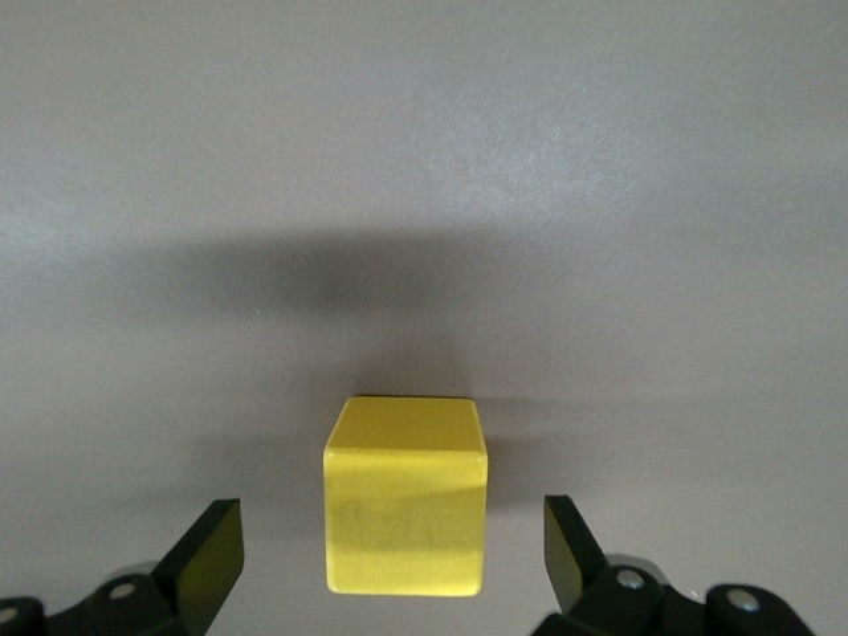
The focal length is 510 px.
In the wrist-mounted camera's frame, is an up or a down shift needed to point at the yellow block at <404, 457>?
up
